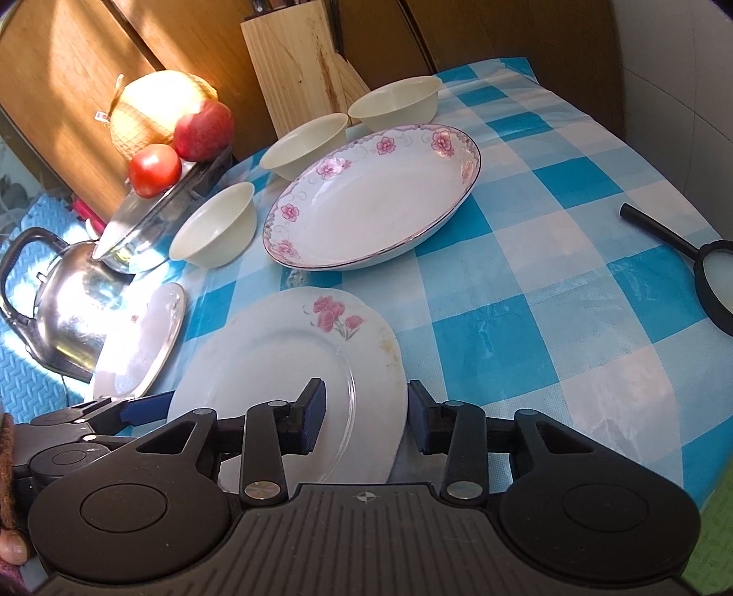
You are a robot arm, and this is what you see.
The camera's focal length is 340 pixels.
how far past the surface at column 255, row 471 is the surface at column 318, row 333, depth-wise 0.120 metres, approximately.
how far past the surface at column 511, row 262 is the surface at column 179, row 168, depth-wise 0.158 metres, approximately.
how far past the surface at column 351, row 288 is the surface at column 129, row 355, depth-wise 0.091 metres, approximately.
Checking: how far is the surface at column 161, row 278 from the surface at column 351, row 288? Just about 0.321 metres.
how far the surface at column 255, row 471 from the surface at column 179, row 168 My estimate is 0.413 metres.
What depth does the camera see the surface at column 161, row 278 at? 0.412 metres.
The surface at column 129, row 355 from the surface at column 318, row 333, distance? It comes to 0.294 metres.
